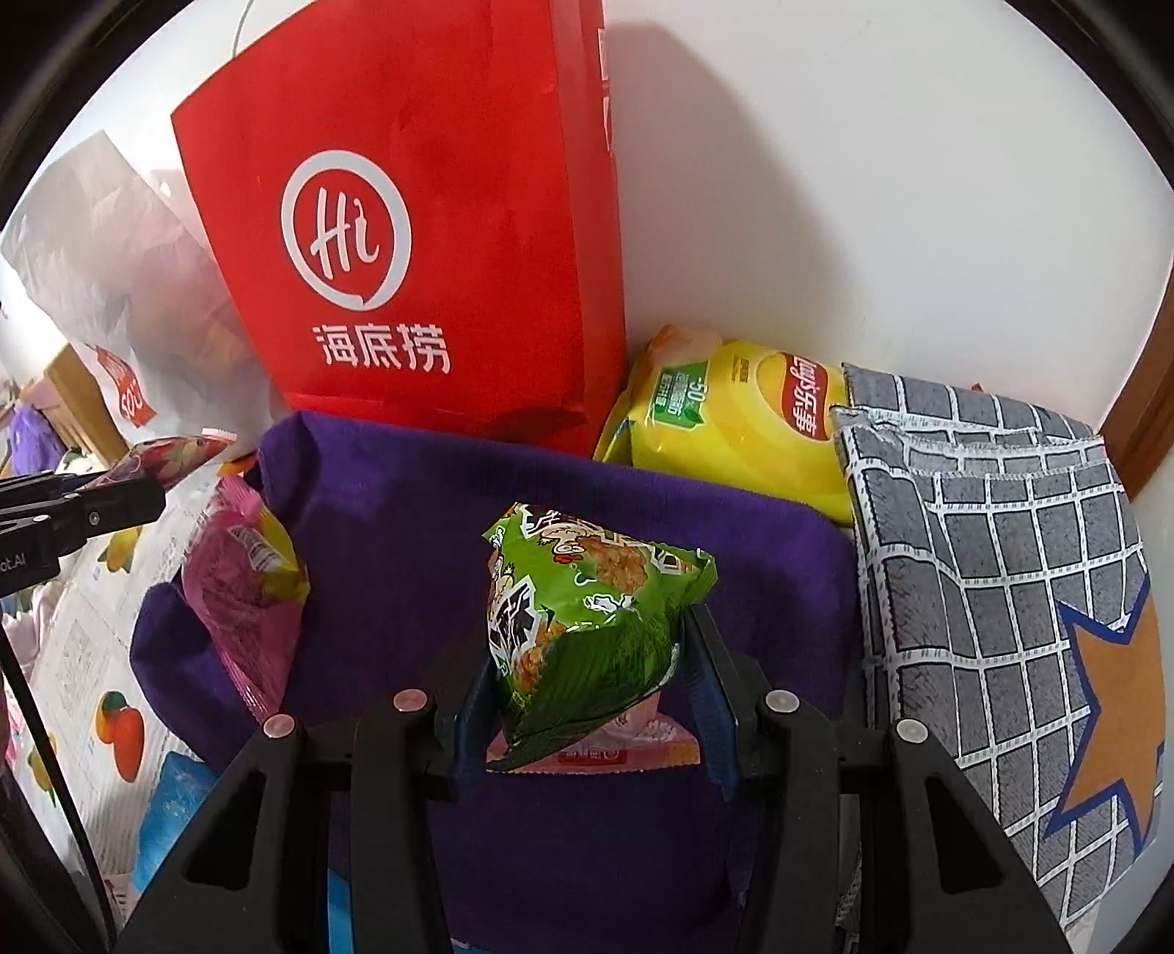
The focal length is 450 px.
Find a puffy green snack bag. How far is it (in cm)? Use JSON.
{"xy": [585, 601], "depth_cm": 8.4}
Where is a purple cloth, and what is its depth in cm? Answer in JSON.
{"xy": [548, 862], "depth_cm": 12.9}
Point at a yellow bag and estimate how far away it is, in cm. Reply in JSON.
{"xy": [706, 409], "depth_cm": 22.6}
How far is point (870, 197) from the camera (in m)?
0.180
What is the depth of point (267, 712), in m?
0.159
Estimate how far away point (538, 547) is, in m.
0.097
